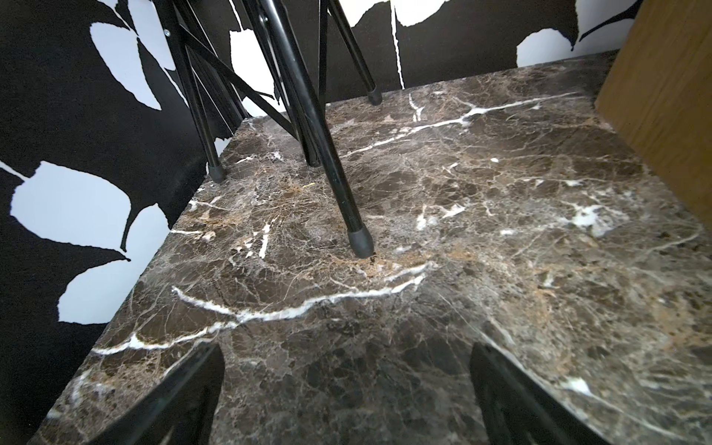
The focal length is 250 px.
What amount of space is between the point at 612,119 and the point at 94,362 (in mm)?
493

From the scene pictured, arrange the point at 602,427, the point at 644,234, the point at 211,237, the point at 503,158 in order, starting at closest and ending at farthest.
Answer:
the point at 602,427, the point at 644,234, the point at 503,158, the point at 211,237

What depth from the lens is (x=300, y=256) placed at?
8.77 inches

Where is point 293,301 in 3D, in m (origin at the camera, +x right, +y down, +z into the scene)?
(-0.044, 0.063, 0.196)

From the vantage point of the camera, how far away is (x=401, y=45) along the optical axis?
0.361 m

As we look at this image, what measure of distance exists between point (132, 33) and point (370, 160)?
32.6cm

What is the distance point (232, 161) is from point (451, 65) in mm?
346

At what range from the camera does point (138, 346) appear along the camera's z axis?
7.97 inches

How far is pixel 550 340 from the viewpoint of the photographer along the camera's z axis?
14.3cm

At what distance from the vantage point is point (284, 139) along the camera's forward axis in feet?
1.187

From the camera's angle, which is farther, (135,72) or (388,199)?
(135,72)

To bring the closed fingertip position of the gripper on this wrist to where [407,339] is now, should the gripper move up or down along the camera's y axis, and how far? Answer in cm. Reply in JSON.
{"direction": "down", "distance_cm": 2.4}

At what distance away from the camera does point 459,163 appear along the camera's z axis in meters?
0.249

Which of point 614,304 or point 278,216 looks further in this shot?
point 278,216

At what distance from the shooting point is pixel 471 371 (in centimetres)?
9.7

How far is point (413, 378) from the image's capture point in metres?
0.146

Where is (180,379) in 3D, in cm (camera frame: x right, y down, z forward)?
(-5.0, 4.5, 7.4)

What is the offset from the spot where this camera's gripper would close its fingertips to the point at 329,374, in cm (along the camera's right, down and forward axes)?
(-1.3, 4.4, 6.3)

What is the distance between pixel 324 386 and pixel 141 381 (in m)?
0.141

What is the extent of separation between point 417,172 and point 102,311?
1.145ft

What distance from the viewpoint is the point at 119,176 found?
28.0 cm

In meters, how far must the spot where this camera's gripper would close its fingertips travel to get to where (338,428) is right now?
0.076

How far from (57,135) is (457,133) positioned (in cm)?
39.8

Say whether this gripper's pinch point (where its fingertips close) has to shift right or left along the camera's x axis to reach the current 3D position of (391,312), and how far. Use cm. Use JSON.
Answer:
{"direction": "right", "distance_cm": 2.9}

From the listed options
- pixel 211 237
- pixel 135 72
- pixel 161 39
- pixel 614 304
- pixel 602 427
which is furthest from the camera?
pixel 161 39

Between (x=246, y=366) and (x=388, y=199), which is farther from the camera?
(x=388, y=199)

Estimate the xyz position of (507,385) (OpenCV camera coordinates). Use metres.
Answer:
(0.048, 0.048, 0.075)
